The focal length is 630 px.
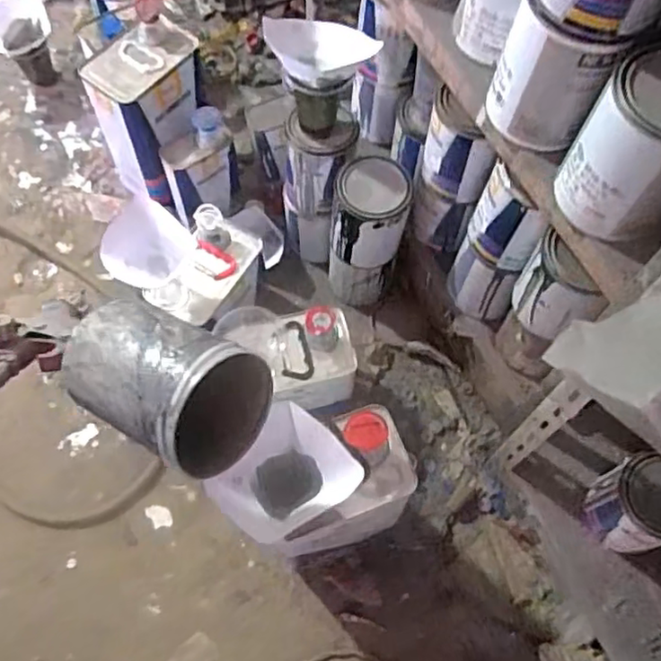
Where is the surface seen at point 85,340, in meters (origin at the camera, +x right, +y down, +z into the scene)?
(-0.163, 0.008, 0.424)

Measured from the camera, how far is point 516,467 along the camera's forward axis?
87.6cm

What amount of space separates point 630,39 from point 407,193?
0.392 meters

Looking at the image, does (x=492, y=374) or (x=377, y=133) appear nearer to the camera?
(x=492, y=374)

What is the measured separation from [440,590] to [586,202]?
0.602 meters

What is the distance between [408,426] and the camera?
102.8 cm

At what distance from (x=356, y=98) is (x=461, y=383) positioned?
0.508m

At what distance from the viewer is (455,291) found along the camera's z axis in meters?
0.979

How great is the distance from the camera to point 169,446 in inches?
14.93

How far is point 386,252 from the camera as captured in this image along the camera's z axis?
97.3 centimetres

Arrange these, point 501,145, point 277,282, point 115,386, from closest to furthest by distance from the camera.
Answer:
1. point 115,386
2. point 501,145
3. point 277,282

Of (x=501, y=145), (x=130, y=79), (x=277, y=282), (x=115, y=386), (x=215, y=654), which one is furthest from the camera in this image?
(x=277, y=282)

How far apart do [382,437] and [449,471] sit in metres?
0.394

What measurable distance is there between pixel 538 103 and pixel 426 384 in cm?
52.9

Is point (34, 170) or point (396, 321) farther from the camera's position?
point (34, 170)

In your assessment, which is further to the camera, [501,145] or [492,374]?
[492,374]

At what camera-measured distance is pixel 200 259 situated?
38.77 inches

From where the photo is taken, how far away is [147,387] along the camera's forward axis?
0.386 m

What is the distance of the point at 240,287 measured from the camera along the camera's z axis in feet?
3.288

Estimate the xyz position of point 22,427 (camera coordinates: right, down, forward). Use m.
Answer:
(-0.501, 0.159, 1.031)

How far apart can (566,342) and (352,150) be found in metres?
0.607

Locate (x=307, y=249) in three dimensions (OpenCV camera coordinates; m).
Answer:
(-0.040, -0.142, 1.135)

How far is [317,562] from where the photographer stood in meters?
0.924
